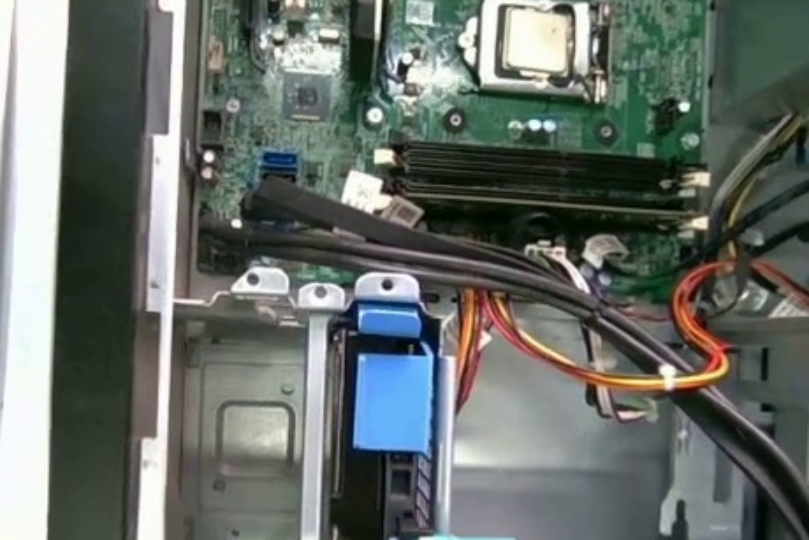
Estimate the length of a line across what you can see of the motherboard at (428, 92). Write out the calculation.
Physical size ≈ 24.4 cm
Opposite edges: (204, 88), (704, 99)
Apparent size = √((704 − 204)² + (99 − 88)²) = 500 px
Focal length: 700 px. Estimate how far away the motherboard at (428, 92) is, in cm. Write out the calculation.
Distance = focal length × physical size / apparent size = 700 × 24.4 / 500 = 34.2 cm
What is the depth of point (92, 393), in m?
0.167
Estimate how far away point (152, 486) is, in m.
0.175
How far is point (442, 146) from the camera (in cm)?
32.3
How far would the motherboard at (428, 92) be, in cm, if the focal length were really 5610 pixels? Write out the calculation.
Distance = focal length × physical size / apparent size = 5610 × 24.4 / 500 = 273.8 cm
